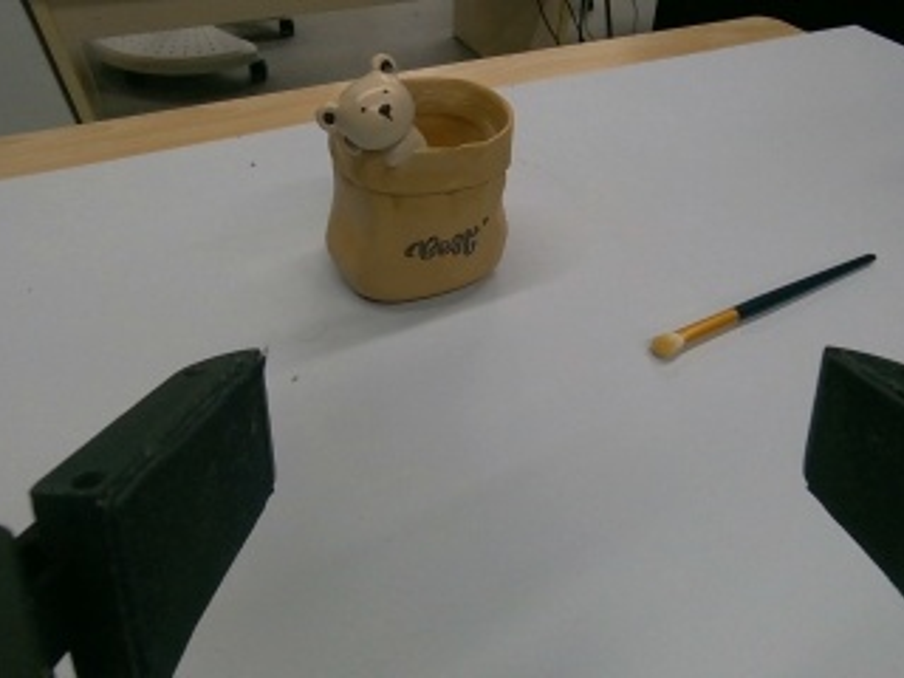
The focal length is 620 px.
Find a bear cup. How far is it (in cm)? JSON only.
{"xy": [419, 218], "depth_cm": 25.4}
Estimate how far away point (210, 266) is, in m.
0.300
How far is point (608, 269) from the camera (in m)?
0.317
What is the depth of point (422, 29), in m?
2.070
